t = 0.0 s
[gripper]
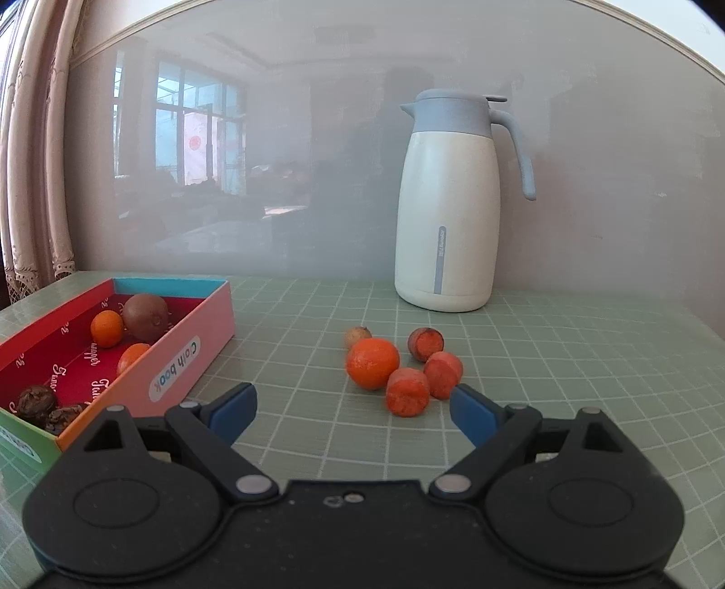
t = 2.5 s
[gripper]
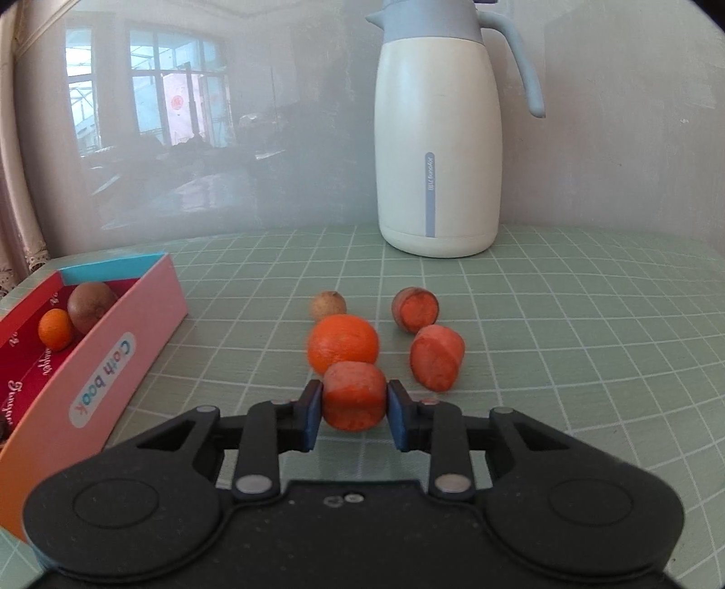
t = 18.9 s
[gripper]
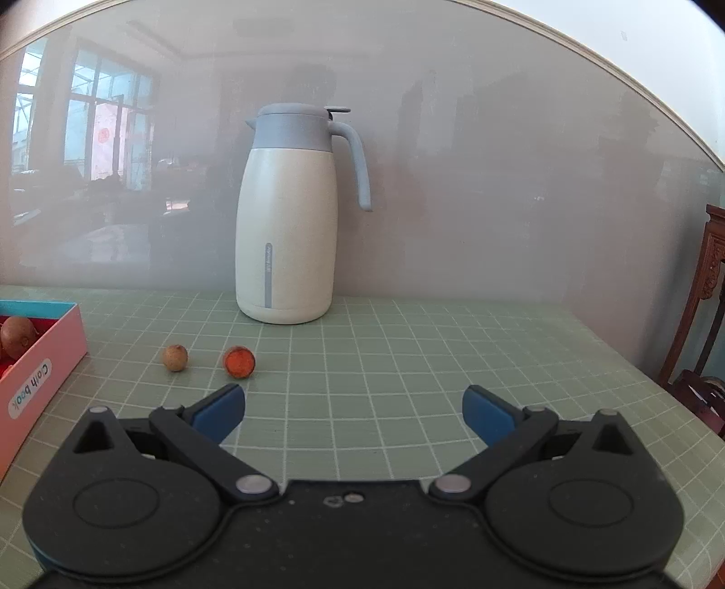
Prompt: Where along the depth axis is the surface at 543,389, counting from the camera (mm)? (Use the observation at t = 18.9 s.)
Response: 322 mm.

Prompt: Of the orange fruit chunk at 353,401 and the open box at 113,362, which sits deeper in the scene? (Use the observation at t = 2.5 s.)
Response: The open box lies farther out.

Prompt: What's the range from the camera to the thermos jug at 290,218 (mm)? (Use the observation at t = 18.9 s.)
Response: Estimated at 366 mm.

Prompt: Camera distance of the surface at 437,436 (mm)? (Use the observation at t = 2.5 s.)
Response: Looks like 76 mm.

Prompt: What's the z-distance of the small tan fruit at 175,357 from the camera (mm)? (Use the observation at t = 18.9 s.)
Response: I'd say 287 mm.

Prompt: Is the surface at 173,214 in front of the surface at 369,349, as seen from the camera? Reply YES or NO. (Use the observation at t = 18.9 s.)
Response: NO

